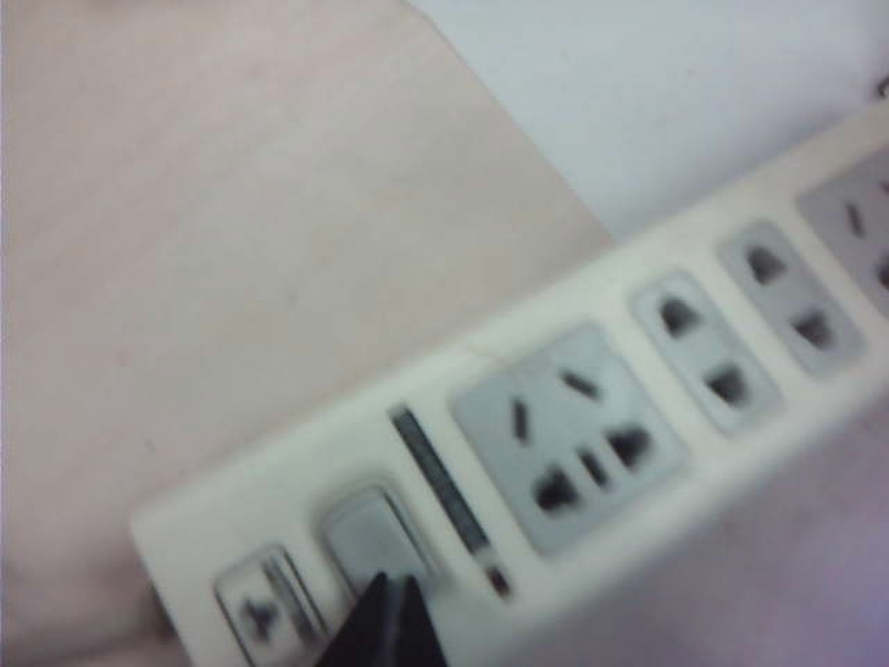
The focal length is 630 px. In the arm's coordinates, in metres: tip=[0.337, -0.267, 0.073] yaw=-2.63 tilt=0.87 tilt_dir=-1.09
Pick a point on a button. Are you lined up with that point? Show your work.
Button: at (371, 537)
Going straight down, the gripper lands at: (395, 587)
Offset right in the picture ~ -0.004 m
Offset up in the picture ~ 0.008 m
Picture right, in the arm's axes = (cos(yaw), sin(yaw)) = (cos(-2.63), sin(-2.63)) = (-0.872, -0.490)
Picture up, in the arm's axes = (-sin(yaw), cos(yaw)) = (0.490, -0.872)
Move = offset right * picture right + offset up * picture up = -0.004 * (-0.872, -0.490) + 0.008 * (0.490, -0.872) = (0.007, -0.005) m
Target = tip + move = (0.337, -0.267) + (0.007, -0.005) = (0.344, -0.272) m
Distance to move = sqrt(0.007**2 + (-0.005)**2) = 0.009 m
Lined up (within 0.02 m)? 0.009 < 0.02, so yes
